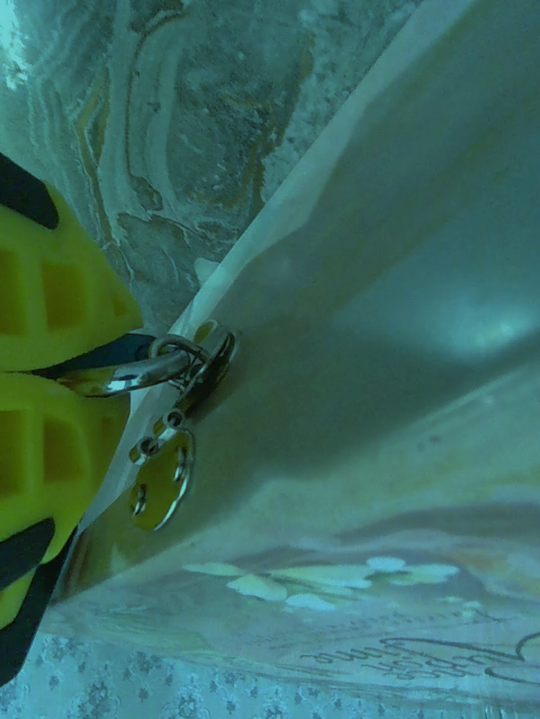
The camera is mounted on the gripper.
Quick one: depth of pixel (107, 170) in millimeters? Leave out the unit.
110
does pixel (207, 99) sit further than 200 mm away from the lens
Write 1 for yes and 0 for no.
0
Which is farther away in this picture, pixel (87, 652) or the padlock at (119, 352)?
pixel (87, 652)
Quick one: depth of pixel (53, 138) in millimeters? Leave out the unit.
105
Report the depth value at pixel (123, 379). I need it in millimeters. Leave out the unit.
76
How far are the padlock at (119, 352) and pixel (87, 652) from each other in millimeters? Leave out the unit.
677
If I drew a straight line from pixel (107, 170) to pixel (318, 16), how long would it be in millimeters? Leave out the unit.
59
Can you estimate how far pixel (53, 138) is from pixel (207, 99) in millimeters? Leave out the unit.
40
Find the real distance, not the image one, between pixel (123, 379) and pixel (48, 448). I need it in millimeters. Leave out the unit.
16
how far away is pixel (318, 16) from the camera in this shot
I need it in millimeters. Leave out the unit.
82
